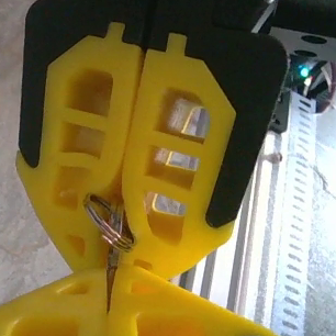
Prompt: how far away is the spot at (x=302, y=203) from the camera in this shot
Response: approximately 19.8 in

Prompt: Can you tell me which is farther away, the spot at (x=77, y=167) or the spot at (x=265, y=306)?
Response: the spot at (x=265, y=306)

Prompt: The spot at (x=158, y=54) is how far from the camera?
Response: approximately 3.3 in

Prompt: I'm wondering how far the spot at (x=83, y=72) is from the spot at (x=158, y=54).
Response: approximately 0.7 in

Prompt: Depth reading at the spot at (x=46, y=291)?
Response: approximately 3.1 in

Prompt: Depth to the spot at (x=83, y=72), please.
Response: approximately 3.5 in

